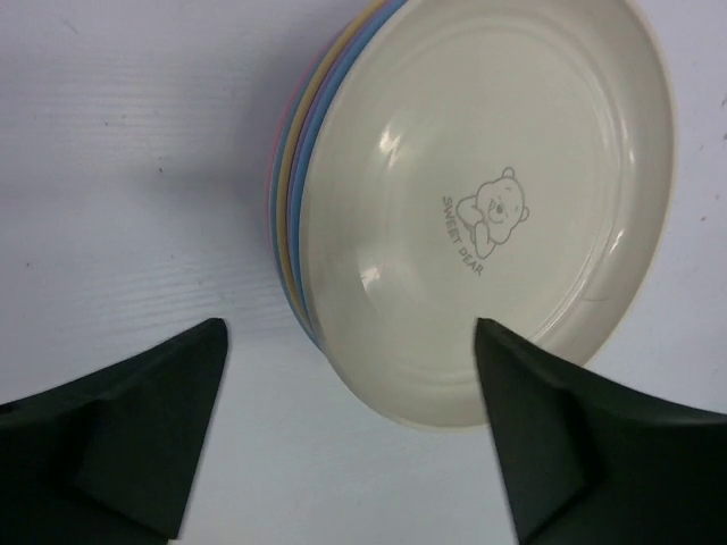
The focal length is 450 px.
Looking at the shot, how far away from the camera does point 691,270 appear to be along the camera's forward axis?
0.368m

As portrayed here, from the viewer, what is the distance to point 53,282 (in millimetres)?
215

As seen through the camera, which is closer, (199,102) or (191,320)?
(199,102)

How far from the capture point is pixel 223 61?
0.685 ft

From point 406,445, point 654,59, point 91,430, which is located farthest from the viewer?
point 406,445

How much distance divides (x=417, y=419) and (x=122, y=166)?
0.182 metres

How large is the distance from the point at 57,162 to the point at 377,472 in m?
0.277

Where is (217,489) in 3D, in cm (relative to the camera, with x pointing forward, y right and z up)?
(28.5, -9.7, -13.7)

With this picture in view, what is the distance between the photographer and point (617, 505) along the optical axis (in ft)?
0.221

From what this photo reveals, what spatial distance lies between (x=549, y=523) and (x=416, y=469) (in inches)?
10.51

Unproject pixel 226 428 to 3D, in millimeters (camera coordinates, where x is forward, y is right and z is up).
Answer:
(273, -86, -93)

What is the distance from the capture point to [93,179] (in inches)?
8.13

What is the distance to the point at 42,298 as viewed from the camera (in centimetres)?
21.5

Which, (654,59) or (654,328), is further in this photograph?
(654,328)

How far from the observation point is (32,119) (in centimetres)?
19.2

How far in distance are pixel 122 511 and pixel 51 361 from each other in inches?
7.19

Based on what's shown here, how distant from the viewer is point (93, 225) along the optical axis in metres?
0.213
